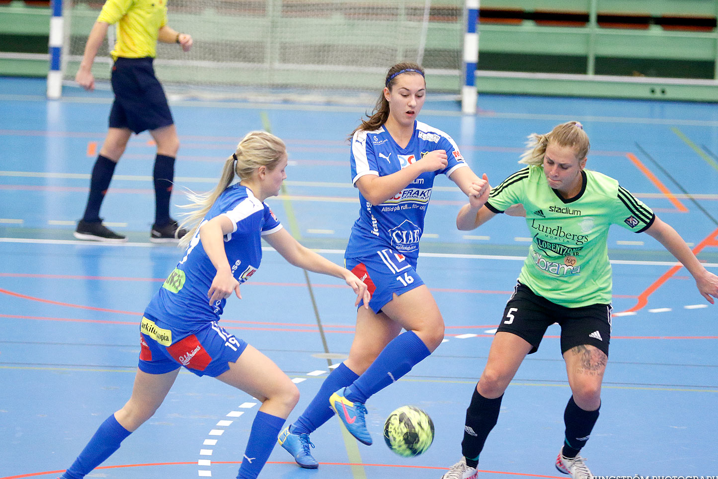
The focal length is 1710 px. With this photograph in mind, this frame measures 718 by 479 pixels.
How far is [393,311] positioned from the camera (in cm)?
786

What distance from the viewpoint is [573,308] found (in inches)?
296

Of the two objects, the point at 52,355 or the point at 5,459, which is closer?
the point at 5,459

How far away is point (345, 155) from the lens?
21.9 metres

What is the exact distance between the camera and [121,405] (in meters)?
8.80

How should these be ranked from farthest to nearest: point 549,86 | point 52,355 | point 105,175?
point 549,86
point 105,175
point 52,355

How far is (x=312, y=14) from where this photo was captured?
29.5 meters

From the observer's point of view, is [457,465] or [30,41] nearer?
[457,465]

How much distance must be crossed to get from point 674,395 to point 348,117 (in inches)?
693

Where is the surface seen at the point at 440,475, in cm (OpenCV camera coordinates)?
(37, 107, 775)

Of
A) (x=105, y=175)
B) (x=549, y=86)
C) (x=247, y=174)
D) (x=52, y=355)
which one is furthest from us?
(x=549, y=86)

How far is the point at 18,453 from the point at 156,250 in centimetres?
689

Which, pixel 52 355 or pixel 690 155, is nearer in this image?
pixel 52 355

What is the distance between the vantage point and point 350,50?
96.4ft

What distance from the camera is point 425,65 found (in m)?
30.8

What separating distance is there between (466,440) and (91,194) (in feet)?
25.4

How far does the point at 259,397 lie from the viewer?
6.81 metres

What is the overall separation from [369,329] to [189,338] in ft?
5.48

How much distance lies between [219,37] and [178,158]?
954 cm

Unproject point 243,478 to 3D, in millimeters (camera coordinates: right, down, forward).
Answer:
(-451, 932, 6649)

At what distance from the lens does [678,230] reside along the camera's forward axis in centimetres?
1626

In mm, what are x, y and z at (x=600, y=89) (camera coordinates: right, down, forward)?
(4467, -2772, 31544)

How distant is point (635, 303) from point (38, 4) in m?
21.9
